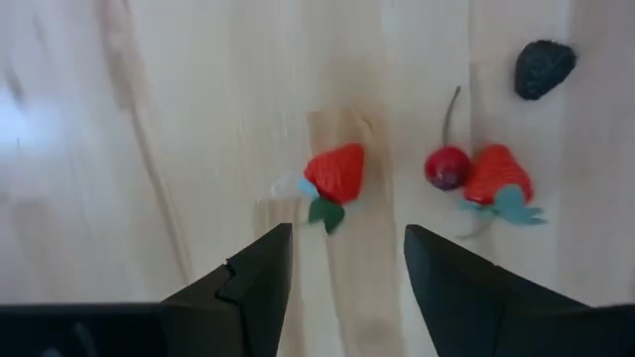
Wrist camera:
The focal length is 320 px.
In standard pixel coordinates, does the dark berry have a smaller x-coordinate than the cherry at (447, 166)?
no
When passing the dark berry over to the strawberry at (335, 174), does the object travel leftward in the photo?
yes
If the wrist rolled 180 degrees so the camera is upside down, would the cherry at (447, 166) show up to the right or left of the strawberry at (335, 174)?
left
